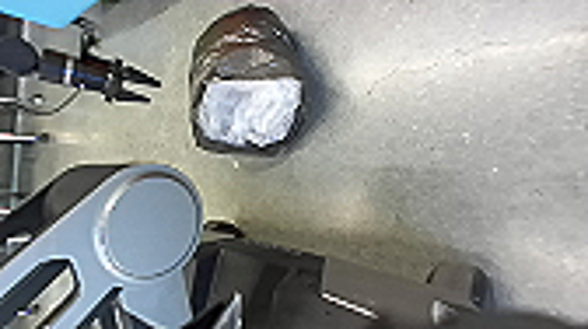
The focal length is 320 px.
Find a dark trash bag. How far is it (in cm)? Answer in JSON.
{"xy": [246, 50], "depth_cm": 61.8}
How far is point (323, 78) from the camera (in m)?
0.729
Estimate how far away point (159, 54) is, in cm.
123.3
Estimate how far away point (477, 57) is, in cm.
54.3
